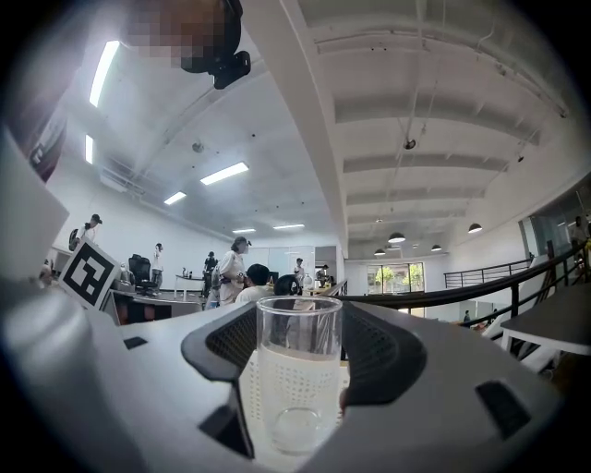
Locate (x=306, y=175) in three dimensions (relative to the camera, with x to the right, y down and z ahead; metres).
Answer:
(0.148, -1.597, 3.526)

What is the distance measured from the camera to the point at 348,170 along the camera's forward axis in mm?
3055

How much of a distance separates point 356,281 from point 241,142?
6360 millimetres

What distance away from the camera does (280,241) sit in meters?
6.119

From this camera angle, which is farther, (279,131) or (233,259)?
(279,131)

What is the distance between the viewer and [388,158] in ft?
8.917

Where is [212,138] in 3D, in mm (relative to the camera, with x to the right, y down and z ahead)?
(-1813, -2041, 2281)

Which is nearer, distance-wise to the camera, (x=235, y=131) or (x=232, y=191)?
(x=235, y=131)

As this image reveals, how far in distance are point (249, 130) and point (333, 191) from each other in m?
2.092

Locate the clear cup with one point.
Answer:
[297,369]

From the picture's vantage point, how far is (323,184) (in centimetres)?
153.2

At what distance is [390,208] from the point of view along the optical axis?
14.652ft

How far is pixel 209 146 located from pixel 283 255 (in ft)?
14.983

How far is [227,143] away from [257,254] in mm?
4673

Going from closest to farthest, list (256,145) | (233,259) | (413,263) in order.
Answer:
1. (233,259)
2. (256,145)
3. (413,263)

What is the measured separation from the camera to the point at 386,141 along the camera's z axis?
7.499 feet

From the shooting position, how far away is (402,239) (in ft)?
11.430

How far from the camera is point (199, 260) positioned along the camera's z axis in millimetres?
5344
